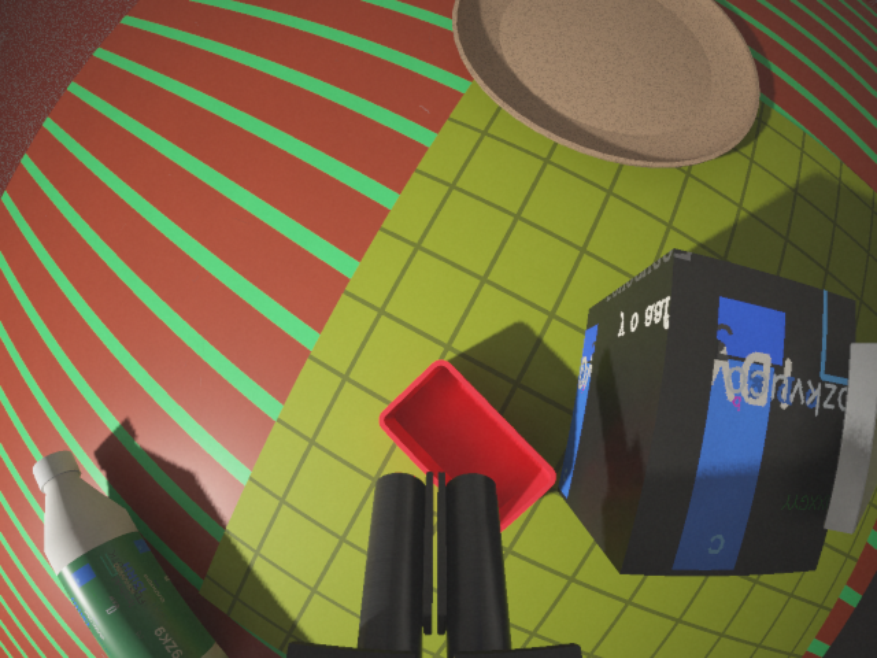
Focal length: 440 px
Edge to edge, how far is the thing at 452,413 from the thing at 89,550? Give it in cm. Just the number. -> 16
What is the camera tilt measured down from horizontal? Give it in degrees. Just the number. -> 81
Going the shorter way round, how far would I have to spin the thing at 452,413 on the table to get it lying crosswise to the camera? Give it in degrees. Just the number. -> 46
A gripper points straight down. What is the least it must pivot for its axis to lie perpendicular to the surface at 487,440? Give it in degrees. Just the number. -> 0
